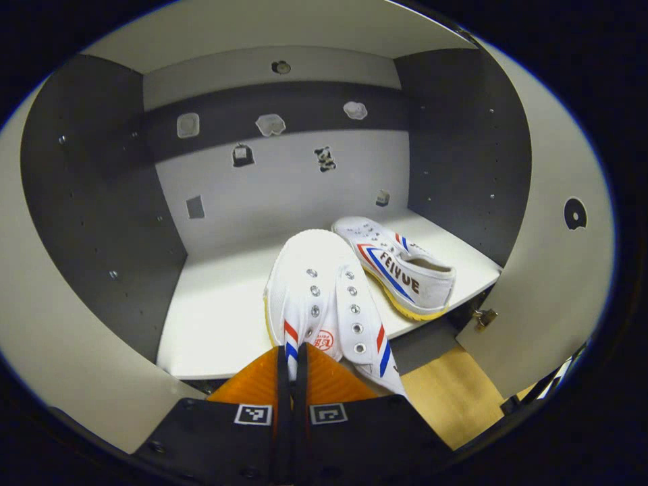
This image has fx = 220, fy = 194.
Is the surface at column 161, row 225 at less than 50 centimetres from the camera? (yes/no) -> yes
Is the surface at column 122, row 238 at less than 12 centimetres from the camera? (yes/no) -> no
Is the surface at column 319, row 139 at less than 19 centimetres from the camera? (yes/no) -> no
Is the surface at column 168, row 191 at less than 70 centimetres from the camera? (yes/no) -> yes
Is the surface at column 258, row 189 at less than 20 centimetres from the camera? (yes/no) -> no
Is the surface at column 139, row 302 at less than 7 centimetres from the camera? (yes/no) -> no
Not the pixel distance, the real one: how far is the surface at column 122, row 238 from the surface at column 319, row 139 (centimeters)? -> 34.5 centimetres
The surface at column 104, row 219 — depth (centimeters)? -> 12.6 centimetres
